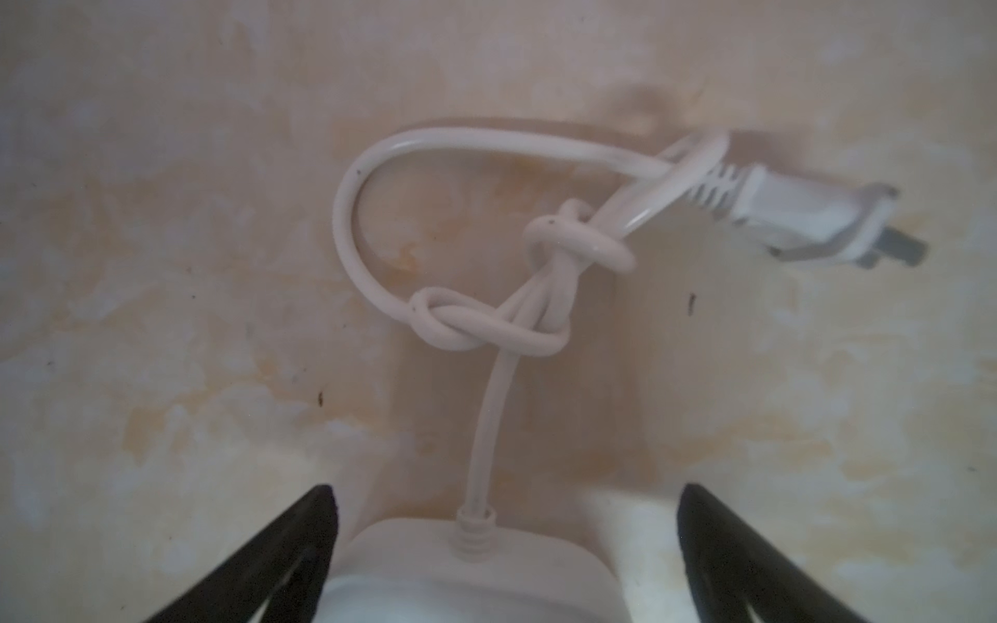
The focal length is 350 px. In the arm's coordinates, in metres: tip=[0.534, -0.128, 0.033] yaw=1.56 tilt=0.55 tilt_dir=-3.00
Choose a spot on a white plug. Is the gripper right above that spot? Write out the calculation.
White plug: pixel (782, 216)
Spot straight below the gripper: (509, 477)
Error right in the picture ~ 0.073 m
Error up in the picture ~ 0.072 m
Picture right, in the arm's axes = (cos(yaw), sin(yaw)) = (cos(1.56), sin(1.56)) = (0.011, 1.000)
Picture up, in the arm's axes = (-sin(yaw), cos(yaw)) = (-1.000, 0.011)
Move = error right * picture right + error up * picture up = 0.073 * (0.011, 1.000) + 0.072 * (-1.000, 0.011) = (-0.071, 0.074) m
Target = tip + move = (0.534, -0.128) + (-0.071, 0.074) = (0.463, -0.054) m
Distance to move = sqrt((-0.071)**2 + 0.074**2) = 0.103 m
Lined up (within 0.02 m)? 0.103 >= 0.02, so no
